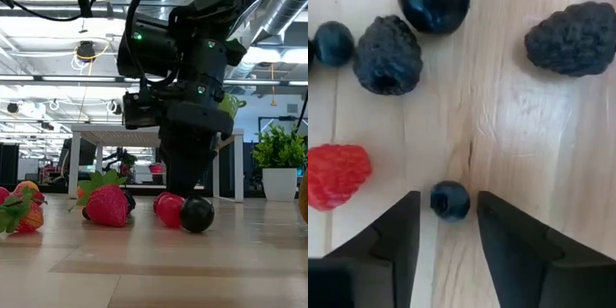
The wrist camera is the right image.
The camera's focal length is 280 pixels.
Question: How close are the fingertips to the tiny round dark berry at pixel (450, 200), distance-wise (inches)?
Answer: Approx. 0.4 inches.

